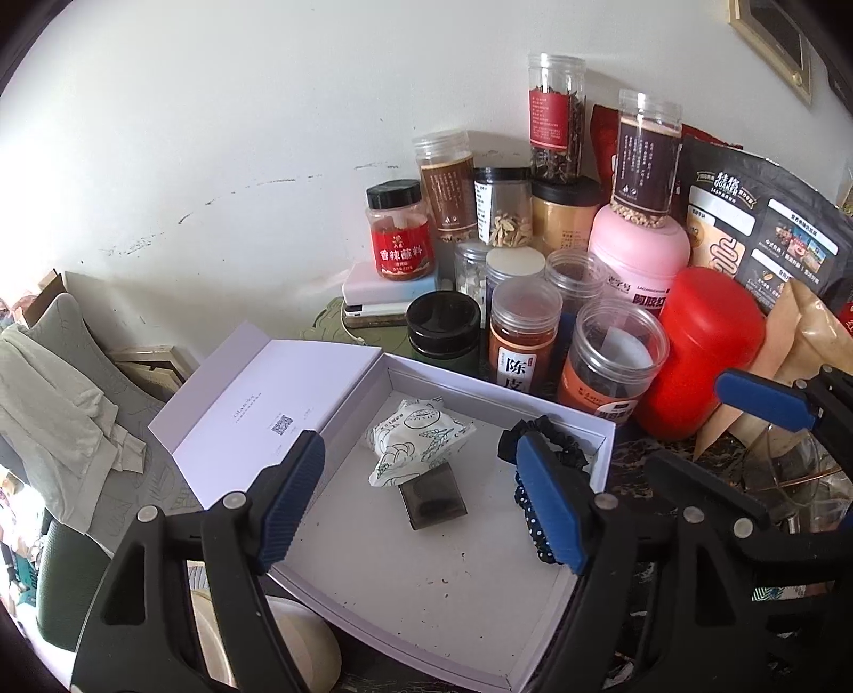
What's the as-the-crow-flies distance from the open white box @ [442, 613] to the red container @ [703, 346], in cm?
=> 32.0 cm or so.
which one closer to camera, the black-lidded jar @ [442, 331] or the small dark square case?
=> That's the small dark square case.
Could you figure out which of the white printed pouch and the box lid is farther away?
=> That's the box lid.
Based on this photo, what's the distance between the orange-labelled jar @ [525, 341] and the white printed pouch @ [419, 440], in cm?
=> Somewhere around 12.8 cm.
